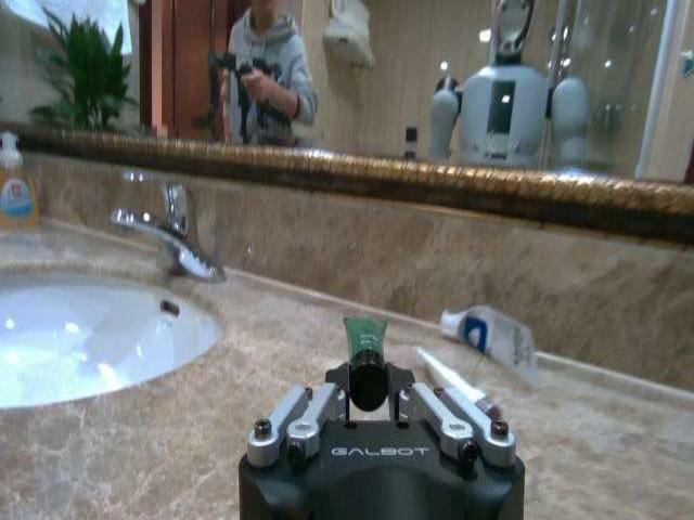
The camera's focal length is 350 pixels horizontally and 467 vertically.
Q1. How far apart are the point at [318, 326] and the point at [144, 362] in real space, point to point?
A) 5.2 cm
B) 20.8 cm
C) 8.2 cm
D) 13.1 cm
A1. B)

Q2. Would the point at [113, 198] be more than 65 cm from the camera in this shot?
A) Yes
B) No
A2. A)

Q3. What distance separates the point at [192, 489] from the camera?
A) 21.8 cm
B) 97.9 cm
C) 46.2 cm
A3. A)

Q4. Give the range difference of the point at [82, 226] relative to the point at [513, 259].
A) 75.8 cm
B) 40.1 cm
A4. B)

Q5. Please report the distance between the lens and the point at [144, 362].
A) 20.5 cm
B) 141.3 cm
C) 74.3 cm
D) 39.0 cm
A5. D)

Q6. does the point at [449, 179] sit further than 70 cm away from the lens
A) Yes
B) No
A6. B)

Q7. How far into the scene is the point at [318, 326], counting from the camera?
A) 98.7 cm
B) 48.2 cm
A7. B)

